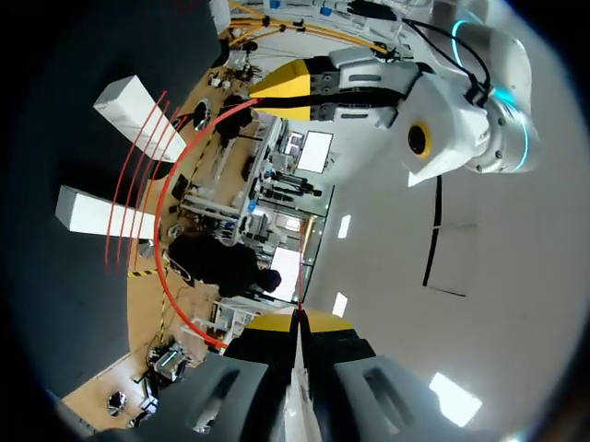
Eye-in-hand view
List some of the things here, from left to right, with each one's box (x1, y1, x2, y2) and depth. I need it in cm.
bright monitor screen: [268, 248, 300, 302], 227.7 cm
bright monitor screen: [298, 131, 333, 173], 245.1 cm

